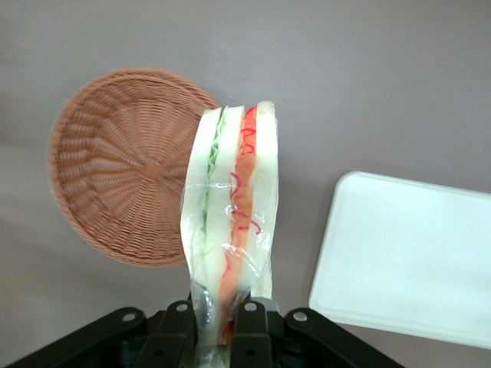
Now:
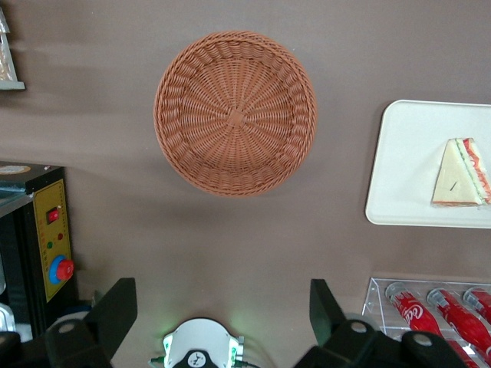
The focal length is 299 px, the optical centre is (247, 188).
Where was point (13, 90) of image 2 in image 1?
out of view
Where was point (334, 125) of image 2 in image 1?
hidden
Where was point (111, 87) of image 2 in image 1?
[15, 115]
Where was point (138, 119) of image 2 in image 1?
[43, 156]
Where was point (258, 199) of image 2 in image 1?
[178, 268]
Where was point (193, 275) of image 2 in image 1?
hidden
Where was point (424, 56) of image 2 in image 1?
[390, 124]
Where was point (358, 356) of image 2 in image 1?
on the gripper
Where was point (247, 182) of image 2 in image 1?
[161, 249]
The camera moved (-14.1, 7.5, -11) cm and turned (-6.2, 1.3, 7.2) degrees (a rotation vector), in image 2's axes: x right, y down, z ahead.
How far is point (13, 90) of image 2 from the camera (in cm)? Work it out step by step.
In image 1: out of view, so can't triangulate
Depth by eye ~ 56.3 cm
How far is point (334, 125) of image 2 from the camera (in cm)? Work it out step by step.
In image 1: hidden, so can't triangulate
Depth by eye ~ 59.6 cm
